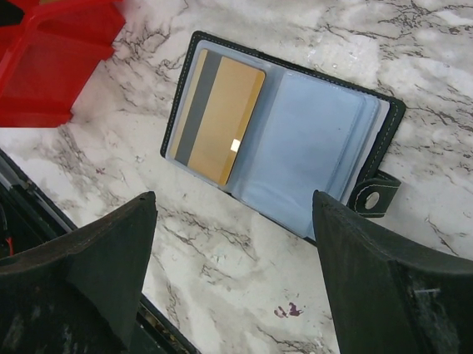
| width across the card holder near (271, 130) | 10.0 centimeters. |
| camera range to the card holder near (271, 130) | 21.5 centimeters. |
